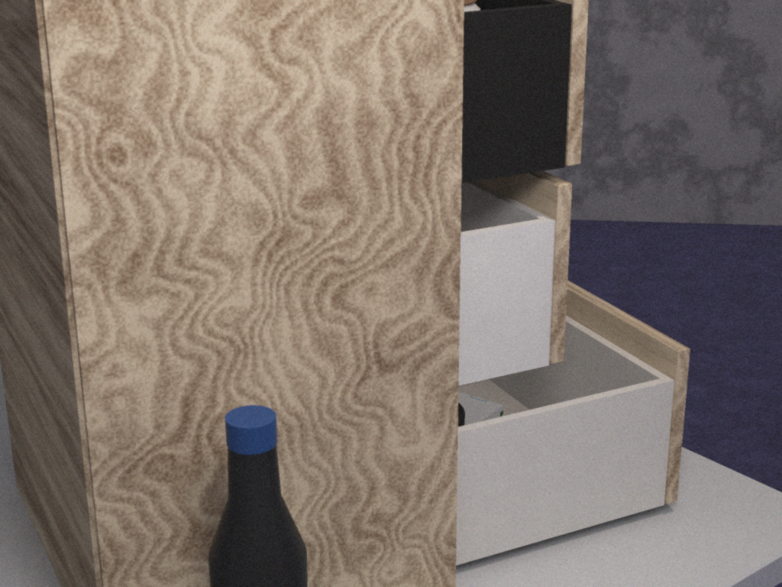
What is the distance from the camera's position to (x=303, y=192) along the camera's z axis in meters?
0.818

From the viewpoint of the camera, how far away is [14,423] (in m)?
1.077

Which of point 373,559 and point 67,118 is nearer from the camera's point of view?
point 67,118

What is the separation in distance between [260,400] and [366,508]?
0.129m

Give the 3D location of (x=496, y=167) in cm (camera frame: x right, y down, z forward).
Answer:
(7.4, -8.8, 89.8)

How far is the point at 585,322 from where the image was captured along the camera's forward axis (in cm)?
114.6

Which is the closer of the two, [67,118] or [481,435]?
[67,118]

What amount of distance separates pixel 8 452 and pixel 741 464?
1.623 m

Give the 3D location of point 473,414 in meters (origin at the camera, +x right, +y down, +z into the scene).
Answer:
(0.075, 0.110, 1.172)

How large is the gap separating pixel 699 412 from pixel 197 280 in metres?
2.011

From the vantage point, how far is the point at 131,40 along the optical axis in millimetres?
738

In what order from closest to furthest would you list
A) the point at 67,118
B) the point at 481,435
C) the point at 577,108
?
the point at 67,118 → the point at 577,108 → the point at 481,435

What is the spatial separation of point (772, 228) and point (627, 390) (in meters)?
2.896

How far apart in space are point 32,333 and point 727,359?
2.229 m

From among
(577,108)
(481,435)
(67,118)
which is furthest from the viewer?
(481,435)

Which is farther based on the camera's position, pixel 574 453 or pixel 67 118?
pixel 574 453

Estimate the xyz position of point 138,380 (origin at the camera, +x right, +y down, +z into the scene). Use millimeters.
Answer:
(-159, 55, 809)

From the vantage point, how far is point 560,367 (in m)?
1.182

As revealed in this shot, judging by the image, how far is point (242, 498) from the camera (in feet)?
2.478

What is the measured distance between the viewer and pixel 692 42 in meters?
3.624

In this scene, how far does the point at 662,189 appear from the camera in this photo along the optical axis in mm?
3787

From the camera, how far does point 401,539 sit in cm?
94.7

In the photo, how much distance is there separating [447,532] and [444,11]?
38.7 cm
